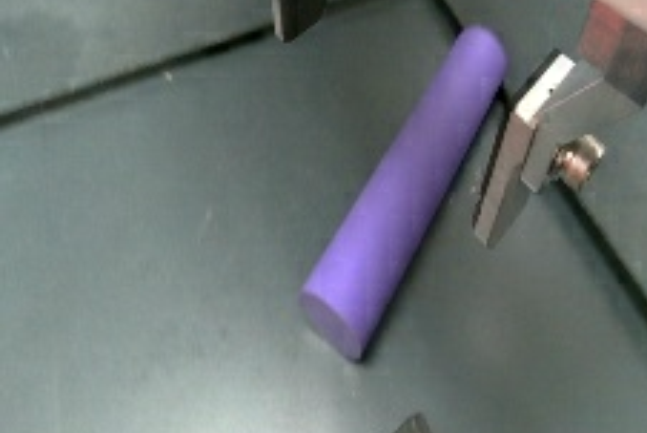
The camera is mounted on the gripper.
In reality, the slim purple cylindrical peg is 30 millimeters wide.
